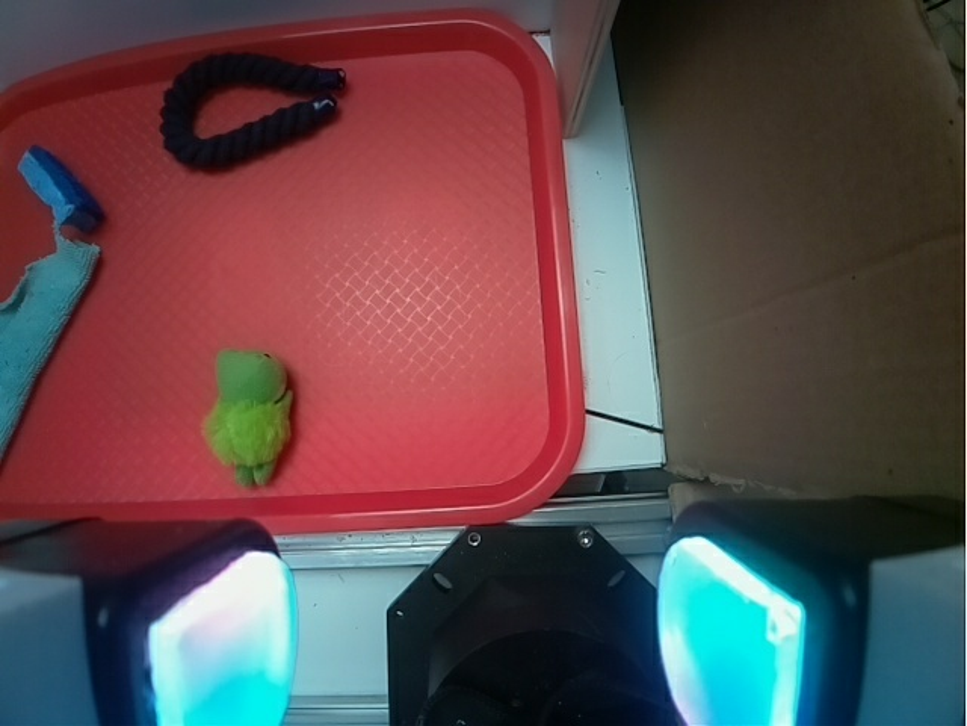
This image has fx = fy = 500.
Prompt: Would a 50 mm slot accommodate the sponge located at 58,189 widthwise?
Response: Yes

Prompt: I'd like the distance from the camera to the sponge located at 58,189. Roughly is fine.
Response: Approximately 11 in

